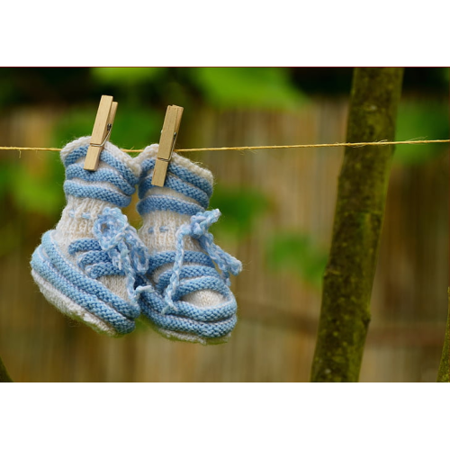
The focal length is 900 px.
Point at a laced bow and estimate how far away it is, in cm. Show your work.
Pixel: (207, 246)
Endpoints: (163, 313), (220, 211)
Size in the image = √((220 - 163)² + (313 - 211)²) = 117 px
Real size ≈ 9.6 cm
Distance = focal length × real size / size in the image = 900 × 9.6 / 117 = 73.8 cm
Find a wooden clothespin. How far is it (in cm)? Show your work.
Pixel: (166, 144)
Endpoints: (157, 185), (175, 106)
Size in the image = √((175 - 157)² + (185 - 106)²) = 81 px
Real size ≈ 6.7 cm
Distance = focal length × real size / size in the image = 900 × 6.7 / 81 = 74.4 cm
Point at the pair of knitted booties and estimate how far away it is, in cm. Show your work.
Pixel: (141, 257)
Endpoints: (62, 160), (229, 333)
Size in the image = √((229 - 62)² + (333 - 160)²) = 240 px
Real size ≈ 19.6 cm
Distance = focal length × real size / size in the image = 900 × 19.6 / 240 = 73.5 cm
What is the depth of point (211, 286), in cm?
73.9
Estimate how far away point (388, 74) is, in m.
0.946
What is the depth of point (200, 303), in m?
0.733
